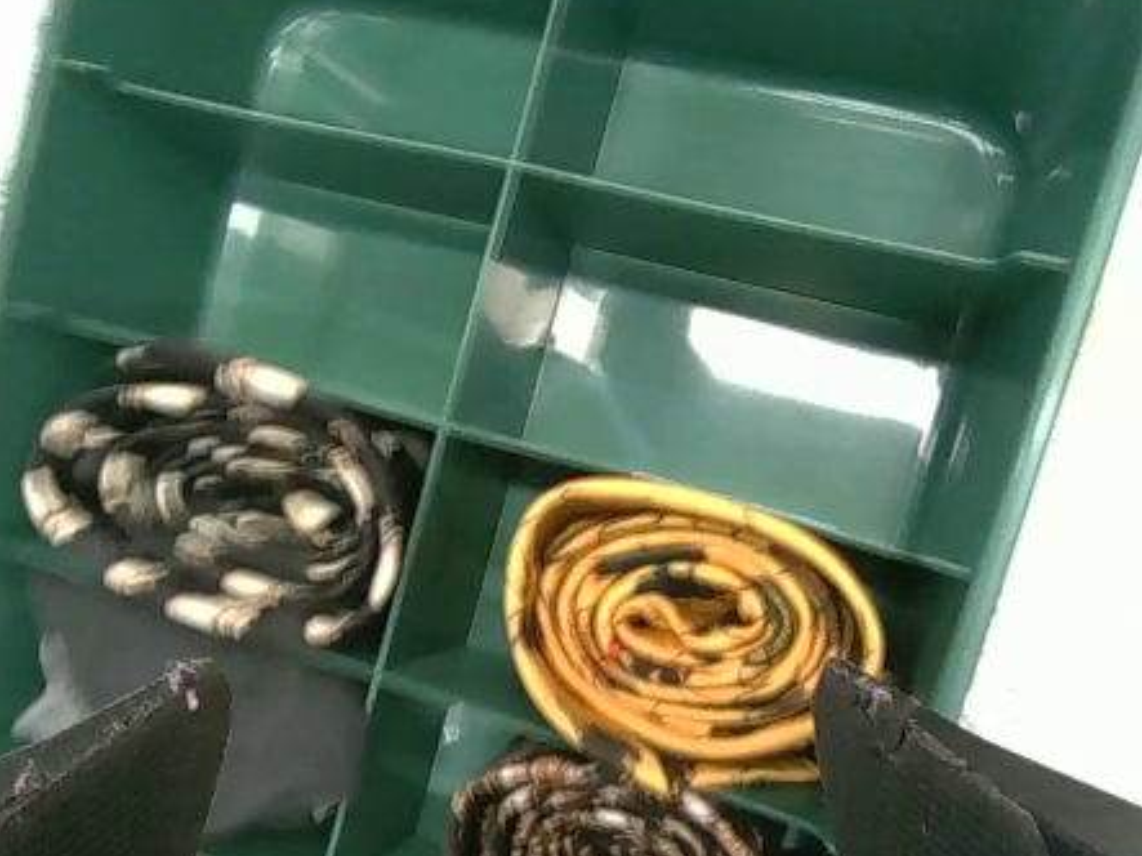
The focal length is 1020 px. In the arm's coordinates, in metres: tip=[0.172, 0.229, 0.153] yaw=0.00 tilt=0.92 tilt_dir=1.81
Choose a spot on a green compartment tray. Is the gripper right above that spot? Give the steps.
Green compartment tray: at (862, 104)
Where the gripper would land: (624, 645)
Error right in the picture ≈ 0.052 m
Error up in the picture ≈ 0.137 m
Picture right, in the arm's axes = (cos(yaw), sin(yaw)) = (cos(0.00), sin(0.00)) = (1.000, 0.000)
Picture up, in the arm's axes = (-sin(yaw), cos(yaw)) = (0.000, 1.000)
Move = error right * picture right + error up * picture up = 0.052 * (1.000, 0.000) + 0.137 * (0.000, 1.000) = (0.052, 0.137) m
Goal = tip + move = (0.172, 0.229) + (0.052, 0.137) = (0.224, 0.366) m
Distance to move = sqrt(0.052^2 + 0.137^2) = 0.147 m
Lined up (within 0.02 m)? 0.147 >= 0.02, so no
